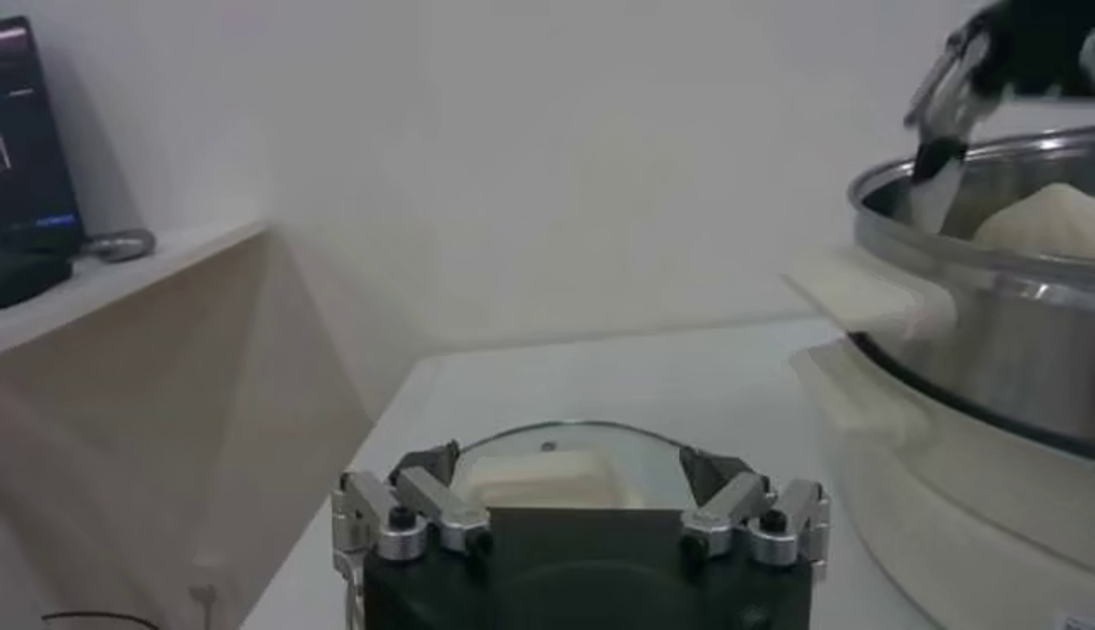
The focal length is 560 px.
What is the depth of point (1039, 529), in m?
0.23
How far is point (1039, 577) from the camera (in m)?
0.24
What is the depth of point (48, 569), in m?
0.99
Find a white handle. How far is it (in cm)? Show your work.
Pixel: (864, 293)
Edge pixels: (800, 265), (943, 331)
Size in the image = sqrt((943 - 800)^2 + (331 - 265)^2) = 157 px
Actual size ≈ 7.4 cm
Depth = focal length * actual size / size in the image = 560 * 7.4 / 157 = 26.4 cm
